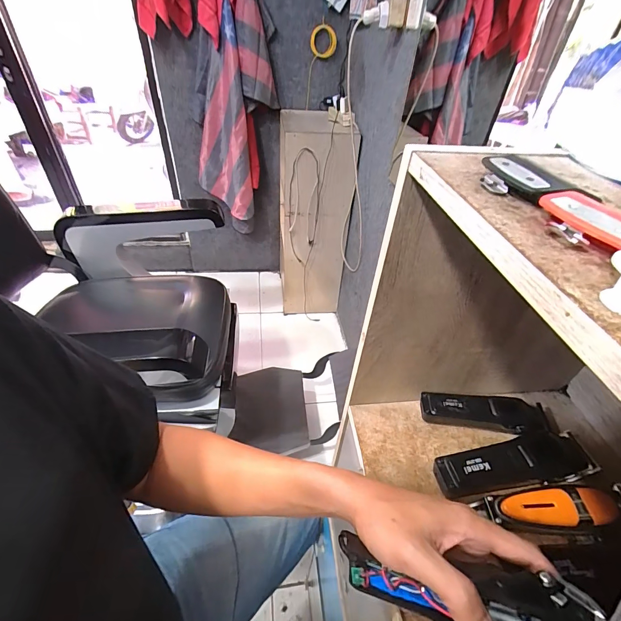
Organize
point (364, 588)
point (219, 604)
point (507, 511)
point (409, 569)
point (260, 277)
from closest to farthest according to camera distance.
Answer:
point (409, 569) < point (364, 588) < point (507, 511) < point (219, 604) < point (260, 277)

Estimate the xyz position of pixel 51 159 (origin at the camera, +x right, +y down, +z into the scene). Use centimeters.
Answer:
(-115.3, -67.0, 151.4)

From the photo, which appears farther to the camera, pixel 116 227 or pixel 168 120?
pixel 168 120

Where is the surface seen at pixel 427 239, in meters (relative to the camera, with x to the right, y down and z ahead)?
(0.092, -0.056, 0.268)

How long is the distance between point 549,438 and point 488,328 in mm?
147

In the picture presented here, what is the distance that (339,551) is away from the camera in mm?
527

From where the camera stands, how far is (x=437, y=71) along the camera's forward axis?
4.644 ft

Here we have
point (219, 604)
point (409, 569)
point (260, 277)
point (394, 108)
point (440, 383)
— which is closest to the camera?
point (409, 569)

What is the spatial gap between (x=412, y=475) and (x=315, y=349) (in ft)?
4.272

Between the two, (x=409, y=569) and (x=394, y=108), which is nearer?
(x=409, y=569)

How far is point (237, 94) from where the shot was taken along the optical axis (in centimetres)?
135.8

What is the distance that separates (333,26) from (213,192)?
0.830 meters

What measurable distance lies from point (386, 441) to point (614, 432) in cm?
26.6

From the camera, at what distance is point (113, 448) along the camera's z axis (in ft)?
1.005

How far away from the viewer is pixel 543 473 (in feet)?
1.118

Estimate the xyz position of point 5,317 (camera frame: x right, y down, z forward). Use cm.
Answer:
(-20.2, 0.5, 22.6)

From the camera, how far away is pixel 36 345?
0.243m

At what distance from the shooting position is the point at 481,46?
4.587 ft

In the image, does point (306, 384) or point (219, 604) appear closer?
point (219, 604)

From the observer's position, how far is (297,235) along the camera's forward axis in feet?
5.080

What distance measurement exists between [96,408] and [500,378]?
0.438 m

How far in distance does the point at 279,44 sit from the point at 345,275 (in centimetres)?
93.1

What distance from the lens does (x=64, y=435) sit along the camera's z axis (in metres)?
0.246
